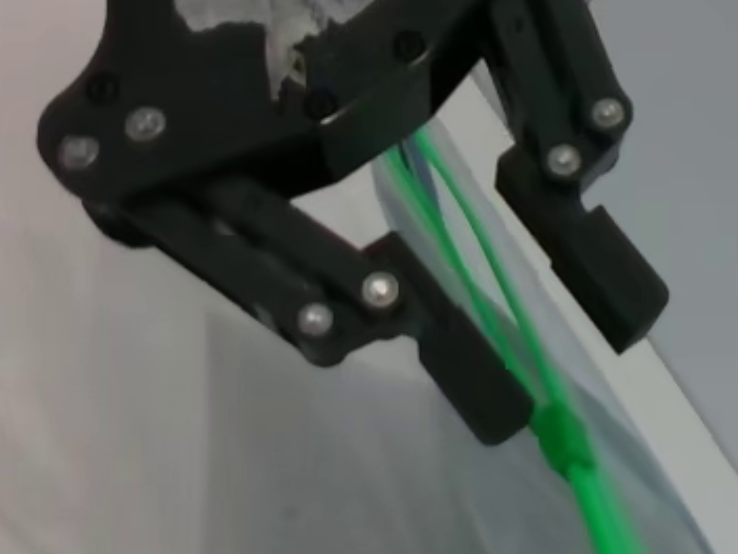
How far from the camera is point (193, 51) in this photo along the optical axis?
0.111 meters

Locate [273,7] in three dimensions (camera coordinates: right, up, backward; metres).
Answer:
(-0.008, 0.023, -0.111)

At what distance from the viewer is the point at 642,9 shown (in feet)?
1.819

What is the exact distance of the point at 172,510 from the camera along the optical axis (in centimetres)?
36.1

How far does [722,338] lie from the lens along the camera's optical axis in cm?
52.3

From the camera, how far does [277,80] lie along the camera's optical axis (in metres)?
0.110

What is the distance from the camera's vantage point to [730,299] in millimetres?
517

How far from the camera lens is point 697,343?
535 mm

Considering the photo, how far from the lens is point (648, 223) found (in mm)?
559

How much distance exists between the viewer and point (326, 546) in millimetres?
376

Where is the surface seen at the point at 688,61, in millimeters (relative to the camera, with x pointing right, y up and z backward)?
(136, 92, -531)

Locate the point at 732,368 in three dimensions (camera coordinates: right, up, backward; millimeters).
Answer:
(151, -38, -519)
